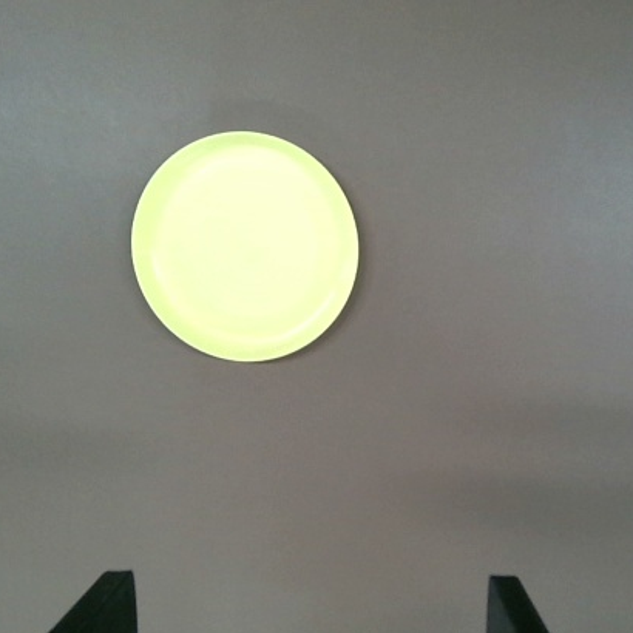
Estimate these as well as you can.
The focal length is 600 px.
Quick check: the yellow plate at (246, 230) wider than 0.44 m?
no
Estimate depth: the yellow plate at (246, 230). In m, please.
0.498 m
